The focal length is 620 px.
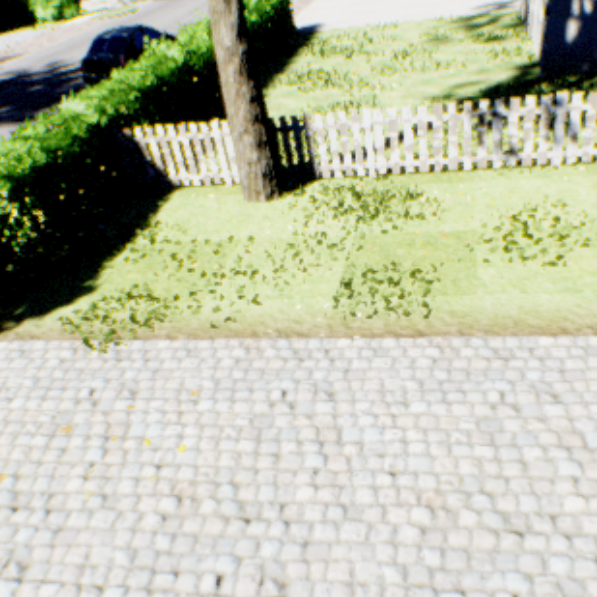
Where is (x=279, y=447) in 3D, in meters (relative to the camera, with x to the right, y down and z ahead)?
(-0.19, 1.61, 6.51)

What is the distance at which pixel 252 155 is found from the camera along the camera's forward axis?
1191 centimetres

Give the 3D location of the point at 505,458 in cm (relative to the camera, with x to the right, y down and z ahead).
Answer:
(205, 159, 582)

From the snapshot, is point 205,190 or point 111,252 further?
point 205,190

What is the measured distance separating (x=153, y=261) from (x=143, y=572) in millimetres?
6330

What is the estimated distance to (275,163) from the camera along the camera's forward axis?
12160mm

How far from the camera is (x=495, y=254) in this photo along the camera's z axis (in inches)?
365

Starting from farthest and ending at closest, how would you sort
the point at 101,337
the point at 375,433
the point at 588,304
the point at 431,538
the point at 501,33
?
the point at 501,33 > the point at 101,337 > the point at 588,304 > the point at 375,433 > the point at 431,538

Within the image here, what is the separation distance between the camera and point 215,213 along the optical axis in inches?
483

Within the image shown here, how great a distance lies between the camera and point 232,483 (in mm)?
6172

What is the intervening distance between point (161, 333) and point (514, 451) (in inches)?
202

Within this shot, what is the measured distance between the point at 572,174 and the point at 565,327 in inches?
194

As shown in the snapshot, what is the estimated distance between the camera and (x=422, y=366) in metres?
7.28

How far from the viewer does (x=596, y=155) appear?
1186 centimetres

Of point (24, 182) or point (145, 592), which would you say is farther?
point (24, 182)

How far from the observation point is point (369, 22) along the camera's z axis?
27.4 m

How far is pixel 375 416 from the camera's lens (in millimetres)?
6663

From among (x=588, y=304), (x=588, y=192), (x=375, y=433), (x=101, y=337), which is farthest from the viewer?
(x=588, y=192)

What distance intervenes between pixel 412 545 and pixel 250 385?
9.96ft

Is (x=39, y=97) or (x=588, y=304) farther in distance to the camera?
(x=39, y=97)

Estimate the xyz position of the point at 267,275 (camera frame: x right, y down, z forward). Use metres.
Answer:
(-0.44, -0.32, 9.84)

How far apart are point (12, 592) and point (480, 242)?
7.59 metres

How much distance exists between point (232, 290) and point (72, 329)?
2.39 m
